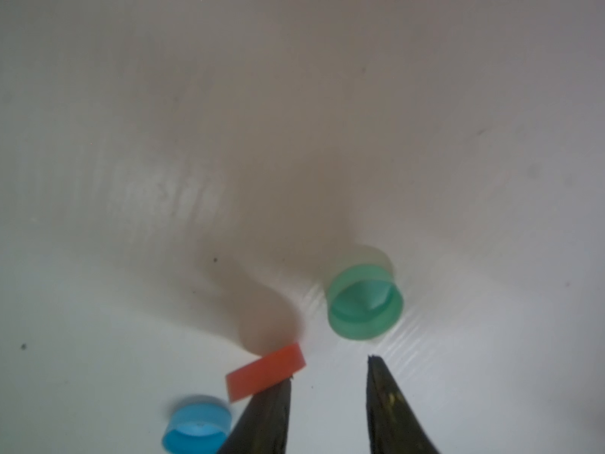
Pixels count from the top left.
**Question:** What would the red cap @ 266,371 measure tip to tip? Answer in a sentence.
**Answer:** The length of the red cap @ 266,371 is about 1.0 in.

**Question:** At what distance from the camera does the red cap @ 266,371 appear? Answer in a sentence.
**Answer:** The red cap @ 266,371 appears at a camera distance of 3.1 in.

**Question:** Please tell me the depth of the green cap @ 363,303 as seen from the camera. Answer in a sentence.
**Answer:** The estimated depth of the green cap @ 363,303 from the camera is 3.7 in.

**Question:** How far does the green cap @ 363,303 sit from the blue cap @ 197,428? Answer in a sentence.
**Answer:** As the crow flies, the blue cap @ 197,428 to the green cap @ 363,303 is 3.7 in.

